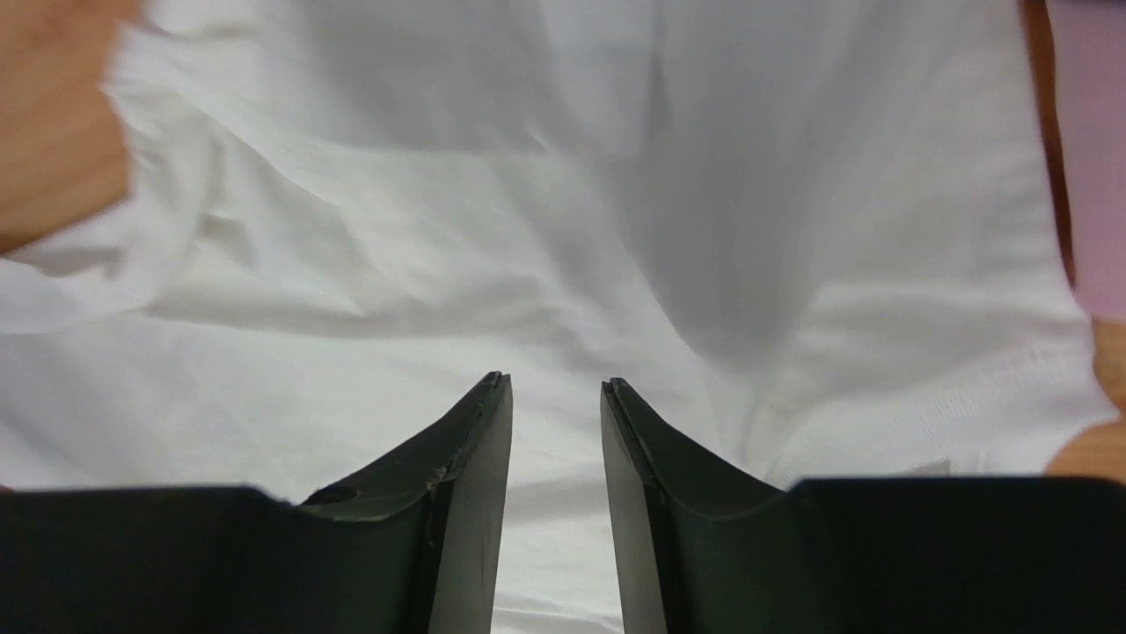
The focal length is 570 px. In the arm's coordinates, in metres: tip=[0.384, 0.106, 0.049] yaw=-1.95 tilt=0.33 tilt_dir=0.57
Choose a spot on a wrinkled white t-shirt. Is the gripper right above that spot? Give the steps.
Wrinkled white t-shirt: at (529, 199)
Spot straight below the gripper: (584, 300)
Gap right in the picture ~ -0.016 m
Gap up in the picture ~ 0.032 m
Picture right, in the arm's axes = (cos(yaw), sin(yaw)) = (cos(-1.95), sin(-1.95)) = (-0.370, -0.929)
Picture up, in the arm's axes = (-sin(yaw), cos(yaw)) = (0.929, -0.370)
Move = gap right * picture right + gap up * picture up = -0.016 * (-0.370, -0.929) + 0.032 * (0.929, -0.370) = (0.036, 0.003) m
Goal = tip + move = (0.384, 0.106) + (0.036, 0.003) = (0.420, 0.109) m
Distance to move = sqrt(0.036**2 + 0.003**2) = 0.036 m
Lined up (within 0.02 m)? 0.036 >= 0.02, so no
